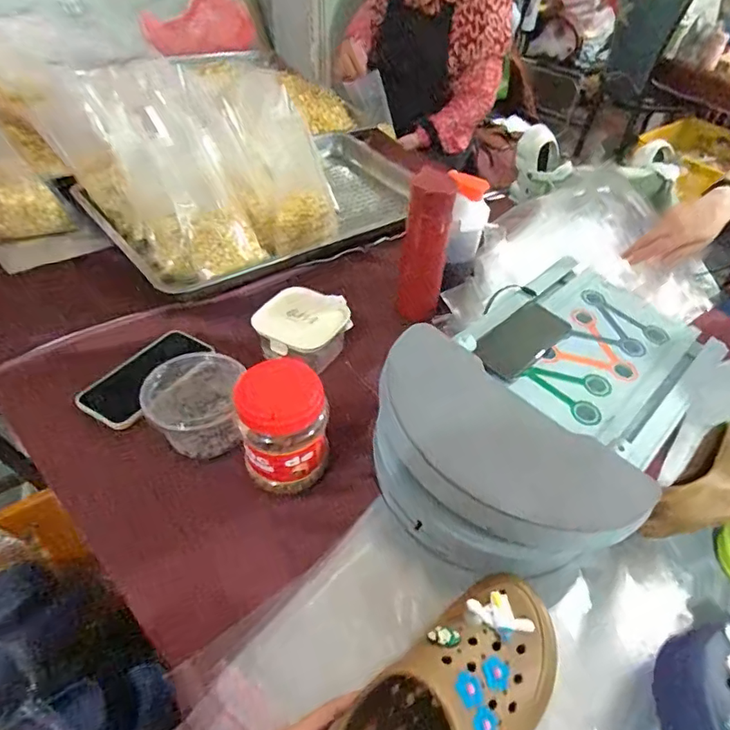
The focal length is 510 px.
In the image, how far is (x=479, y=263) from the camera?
79.5 centimetres

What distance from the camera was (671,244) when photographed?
0.753m

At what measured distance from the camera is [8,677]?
0.634 m

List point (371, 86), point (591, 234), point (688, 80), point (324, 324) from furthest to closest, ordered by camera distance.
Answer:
point (688, 80) → point (371, 86) → point (591, 234) → point (324, 324)

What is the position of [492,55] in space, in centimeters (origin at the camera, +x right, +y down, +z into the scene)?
(33.1, -78.1, 129.5)

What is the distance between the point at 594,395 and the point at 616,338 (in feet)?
0.399

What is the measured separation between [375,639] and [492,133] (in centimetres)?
191.5

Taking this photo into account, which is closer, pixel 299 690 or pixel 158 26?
pixel 299 690

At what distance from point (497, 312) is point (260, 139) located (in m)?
0.501

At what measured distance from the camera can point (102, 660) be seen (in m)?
0.654

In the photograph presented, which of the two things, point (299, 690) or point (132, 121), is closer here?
point (299, 690)

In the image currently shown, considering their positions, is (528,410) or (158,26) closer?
(528,410)

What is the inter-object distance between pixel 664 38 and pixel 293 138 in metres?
2.093

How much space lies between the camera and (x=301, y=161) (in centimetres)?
95.0

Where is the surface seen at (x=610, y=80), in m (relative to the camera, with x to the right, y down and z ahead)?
(1.183, -1.353, 2.362)

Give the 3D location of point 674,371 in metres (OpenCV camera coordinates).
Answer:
(0.422, 0.009, 0.644)

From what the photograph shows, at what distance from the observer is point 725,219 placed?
0.734 m

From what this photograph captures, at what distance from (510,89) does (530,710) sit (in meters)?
2.001

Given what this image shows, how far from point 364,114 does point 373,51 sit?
0.266 m

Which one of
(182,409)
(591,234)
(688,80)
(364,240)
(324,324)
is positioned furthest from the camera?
(688,80)

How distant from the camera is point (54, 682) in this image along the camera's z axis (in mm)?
636

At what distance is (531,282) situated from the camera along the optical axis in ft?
2.520

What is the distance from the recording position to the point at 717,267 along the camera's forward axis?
3.321 feet
